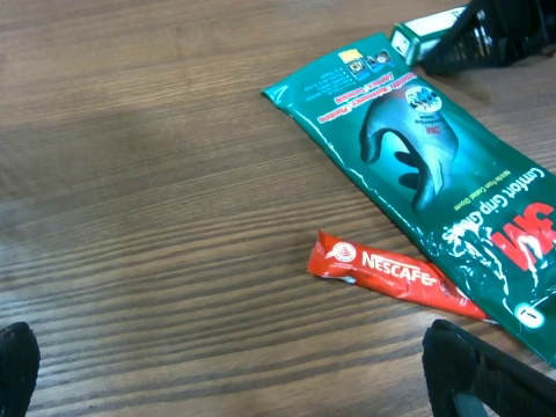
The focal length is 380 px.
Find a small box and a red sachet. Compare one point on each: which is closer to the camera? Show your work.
Small box: at (418, 34), depth ≈ 33.2 cm
Red sachet: at (382, 271), depth ≈ 24.4 cm
Comparison: 24.4 < 33.2
Closer to the camera: red sachet
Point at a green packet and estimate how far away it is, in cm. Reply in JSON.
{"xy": [498, 220], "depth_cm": 26.3}
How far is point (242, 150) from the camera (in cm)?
30.3
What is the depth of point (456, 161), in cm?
28.8
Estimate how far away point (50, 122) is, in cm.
31.3
